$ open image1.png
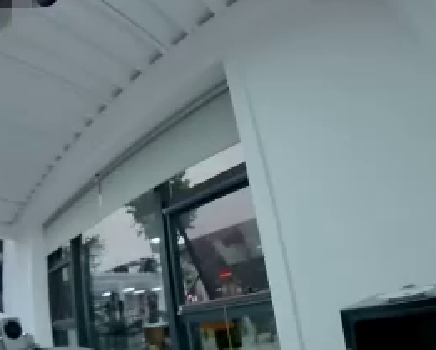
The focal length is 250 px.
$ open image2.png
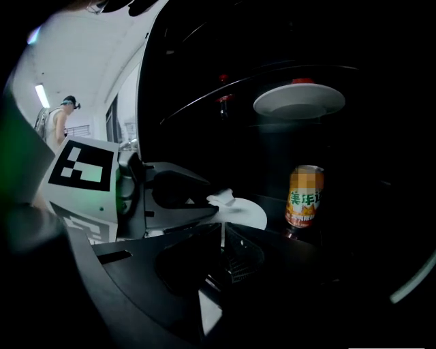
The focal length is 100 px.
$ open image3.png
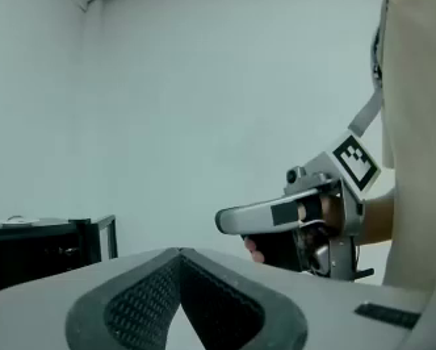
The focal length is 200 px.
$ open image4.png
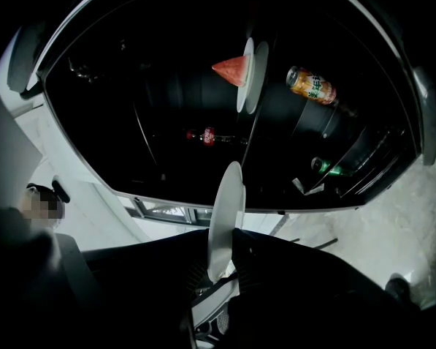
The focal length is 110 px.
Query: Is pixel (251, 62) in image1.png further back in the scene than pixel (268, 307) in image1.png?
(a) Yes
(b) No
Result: a
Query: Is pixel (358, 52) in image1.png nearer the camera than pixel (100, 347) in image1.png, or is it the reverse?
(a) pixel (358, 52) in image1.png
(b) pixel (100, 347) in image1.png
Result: a
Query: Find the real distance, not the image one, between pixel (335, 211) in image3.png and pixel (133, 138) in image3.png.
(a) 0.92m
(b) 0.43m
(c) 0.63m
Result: a
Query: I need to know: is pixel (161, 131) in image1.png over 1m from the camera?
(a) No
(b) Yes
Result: b
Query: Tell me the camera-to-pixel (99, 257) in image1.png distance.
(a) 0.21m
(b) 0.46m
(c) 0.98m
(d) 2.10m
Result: d
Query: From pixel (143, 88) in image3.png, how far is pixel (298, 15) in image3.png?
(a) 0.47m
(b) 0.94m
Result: b
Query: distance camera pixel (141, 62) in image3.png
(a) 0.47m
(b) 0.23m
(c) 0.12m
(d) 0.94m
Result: d
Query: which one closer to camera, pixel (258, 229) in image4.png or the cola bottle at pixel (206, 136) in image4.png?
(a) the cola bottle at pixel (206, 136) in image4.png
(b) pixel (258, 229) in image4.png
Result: a
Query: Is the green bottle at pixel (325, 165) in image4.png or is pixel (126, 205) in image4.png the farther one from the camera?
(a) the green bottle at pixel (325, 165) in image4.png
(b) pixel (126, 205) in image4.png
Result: b
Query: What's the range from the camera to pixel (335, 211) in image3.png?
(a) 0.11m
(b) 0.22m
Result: b
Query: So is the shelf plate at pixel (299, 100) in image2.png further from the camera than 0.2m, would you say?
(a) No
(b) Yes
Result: a
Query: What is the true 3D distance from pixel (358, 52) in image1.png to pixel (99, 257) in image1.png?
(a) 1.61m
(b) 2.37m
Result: b
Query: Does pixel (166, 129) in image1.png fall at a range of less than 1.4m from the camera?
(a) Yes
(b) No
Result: b
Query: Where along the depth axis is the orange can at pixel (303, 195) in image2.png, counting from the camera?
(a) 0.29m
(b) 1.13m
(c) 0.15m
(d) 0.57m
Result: c
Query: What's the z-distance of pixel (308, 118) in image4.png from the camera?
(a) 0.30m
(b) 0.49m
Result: a
